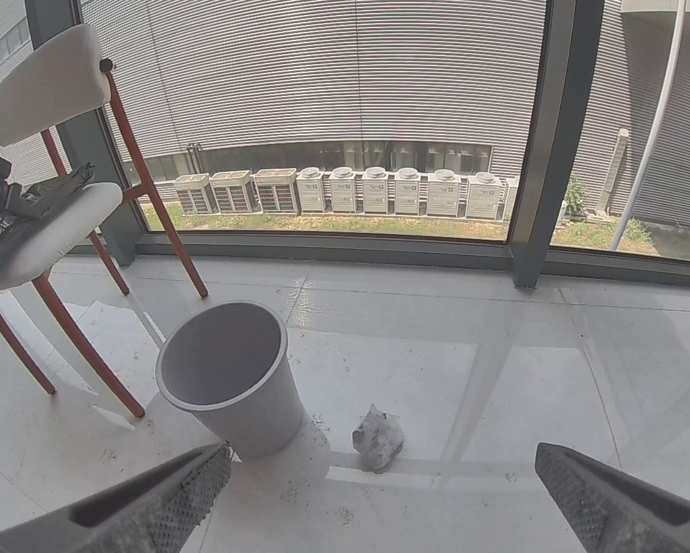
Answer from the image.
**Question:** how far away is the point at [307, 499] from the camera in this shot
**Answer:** It's roughly 49.9 cm from the lens.

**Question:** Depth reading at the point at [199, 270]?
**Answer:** Looks like 107.7 cm.

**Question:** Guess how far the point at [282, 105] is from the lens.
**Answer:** Approximately 86.1 cm.

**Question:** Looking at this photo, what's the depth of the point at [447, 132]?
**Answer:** That's 80.9 cm.

